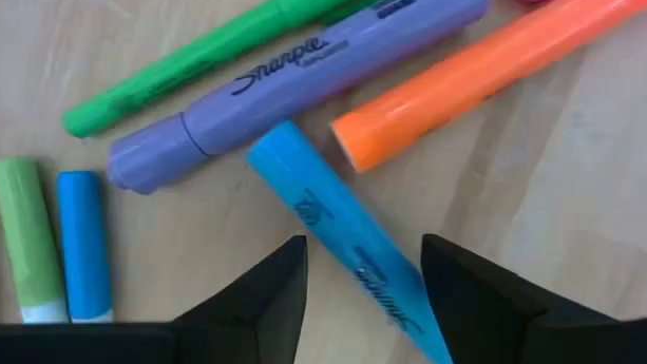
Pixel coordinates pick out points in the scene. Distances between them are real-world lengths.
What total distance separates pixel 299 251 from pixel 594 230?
0.10 m

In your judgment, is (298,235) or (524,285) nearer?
(524,285)

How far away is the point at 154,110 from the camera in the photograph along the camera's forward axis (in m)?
0.11

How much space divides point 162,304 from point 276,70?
0.284 feet

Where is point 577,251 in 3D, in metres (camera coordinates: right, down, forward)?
(0.089, 0.024, 0.117)

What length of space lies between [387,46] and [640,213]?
0.11m

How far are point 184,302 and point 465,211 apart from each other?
0.332 feet

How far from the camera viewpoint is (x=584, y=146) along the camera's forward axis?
11.4 cm

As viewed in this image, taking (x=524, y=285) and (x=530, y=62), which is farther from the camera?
(x=530, y=62)

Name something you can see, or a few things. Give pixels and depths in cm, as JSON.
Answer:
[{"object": "orange marker", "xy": [484, 66], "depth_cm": 9.4}, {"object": "light blue marker", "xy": [342, 242], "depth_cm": 9.7}, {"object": "green marker", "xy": [200, 58], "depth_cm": 10.2}, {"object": "purple marker", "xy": [304, 83], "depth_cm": 9.7}]

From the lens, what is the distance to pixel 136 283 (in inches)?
4.55

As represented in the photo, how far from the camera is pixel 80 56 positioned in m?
0.11

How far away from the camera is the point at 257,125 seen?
100 millimetres

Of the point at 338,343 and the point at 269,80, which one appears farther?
the point at 338,343

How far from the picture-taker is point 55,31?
0.11m

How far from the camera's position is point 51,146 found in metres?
0.11

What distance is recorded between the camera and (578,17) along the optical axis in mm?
96

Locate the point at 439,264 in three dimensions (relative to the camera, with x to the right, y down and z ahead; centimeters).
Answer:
(3.1, 2.2, 8.9)
